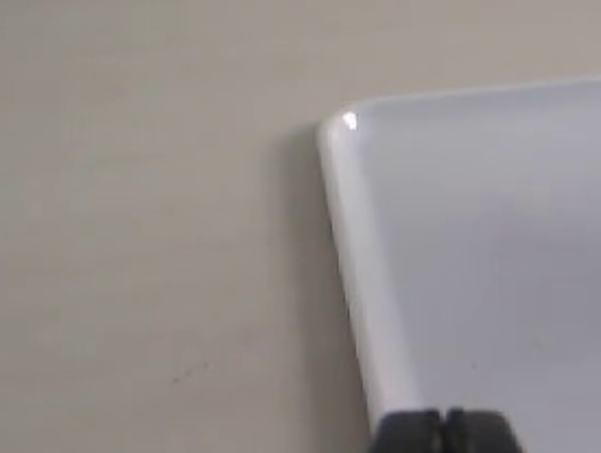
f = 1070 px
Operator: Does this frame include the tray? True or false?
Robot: True
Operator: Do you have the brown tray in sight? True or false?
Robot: False
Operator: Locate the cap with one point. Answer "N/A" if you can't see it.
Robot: N/A
